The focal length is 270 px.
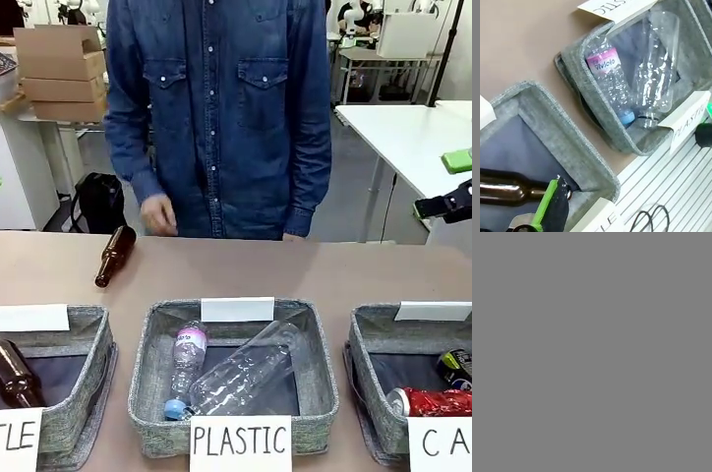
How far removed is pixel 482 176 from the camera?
0.407 metres

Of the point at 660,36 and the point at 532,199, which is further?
the point at 660,36

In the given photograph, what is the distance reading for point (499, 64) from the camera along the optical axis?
45.5 centimetres

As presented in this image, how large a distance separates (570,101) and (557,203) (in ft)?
1.289

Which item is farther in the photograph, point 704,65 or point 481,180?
point 704,65

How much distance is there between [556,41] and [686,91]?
321 millimetres

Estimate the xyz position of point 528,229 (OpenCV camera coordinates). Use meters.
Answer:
(-0.027, 0.043, 0.097)

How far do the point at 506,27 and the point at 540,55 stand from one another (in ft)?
0.278

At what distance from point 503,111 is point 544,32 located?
170mm

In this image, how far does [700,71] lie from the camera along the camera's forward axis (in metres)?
0.599

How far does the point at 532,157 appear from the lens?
0.474m

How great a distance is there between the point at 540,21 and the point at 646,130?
11.76 inches

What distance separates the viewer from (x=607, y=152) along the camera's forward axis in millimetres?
551

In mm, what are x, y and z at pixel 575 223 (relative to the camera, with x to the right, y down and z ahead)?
(-37, 178, 433)

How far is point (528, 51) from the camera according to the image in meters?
0.483

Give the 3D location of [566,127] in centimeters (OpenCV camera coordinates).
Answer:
(-4.4, 1.6, 41.1)

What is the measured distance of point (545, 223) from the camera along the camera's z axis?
110mm

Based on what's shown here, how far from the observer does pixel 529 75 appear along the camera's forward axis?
1.567 feet

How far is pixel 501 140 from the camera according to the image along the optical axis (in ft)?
1.487

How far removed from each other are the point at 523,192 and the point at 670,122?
11.78 inches

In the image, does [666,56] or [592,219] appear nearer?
[592,219]
